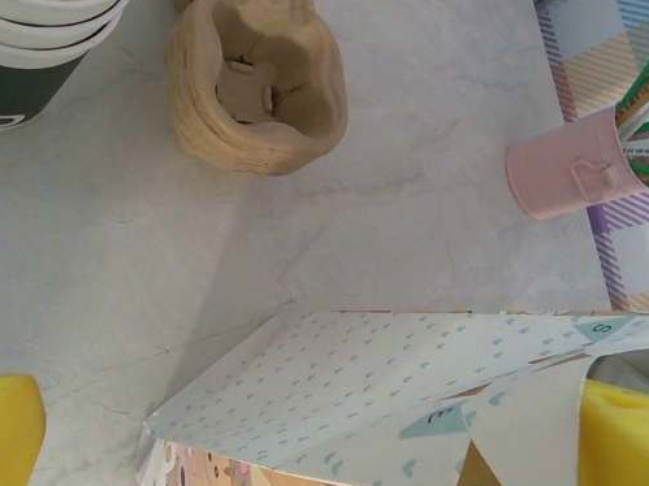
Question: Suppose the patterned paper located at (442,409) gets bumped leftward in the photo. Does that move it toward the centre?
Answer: Yes.

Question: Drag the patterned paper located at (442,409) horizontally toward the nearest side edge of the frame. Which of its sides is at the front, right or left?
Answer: Right.

